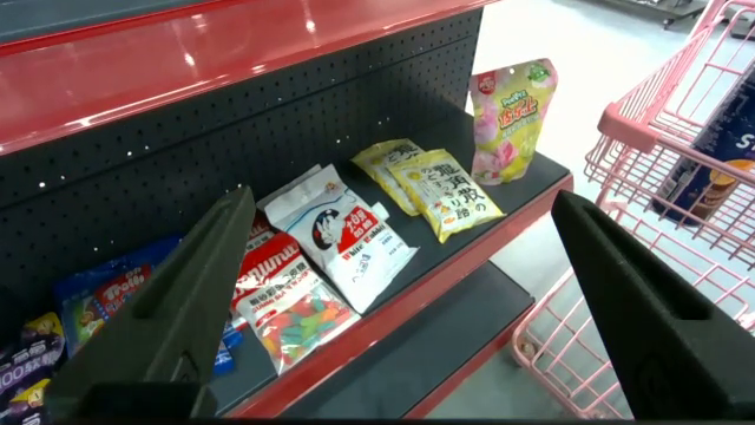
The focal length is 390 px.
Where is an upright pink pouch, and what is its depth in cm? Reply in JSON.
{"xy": [511, 104], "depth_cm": 63.3}
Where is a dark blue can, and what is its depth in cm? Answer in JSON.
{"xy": [708, 176], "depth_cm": 46.7}
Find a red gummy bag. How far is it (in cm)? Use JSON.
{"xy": [289, 313], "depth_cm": 50.1}
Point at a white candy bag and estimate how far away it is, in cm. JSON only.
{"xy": [342, 236], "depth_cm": 56.8}
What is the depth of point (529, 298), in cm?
97.8
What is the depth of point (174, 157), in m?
0.537
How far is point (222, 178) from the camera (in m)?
0.601
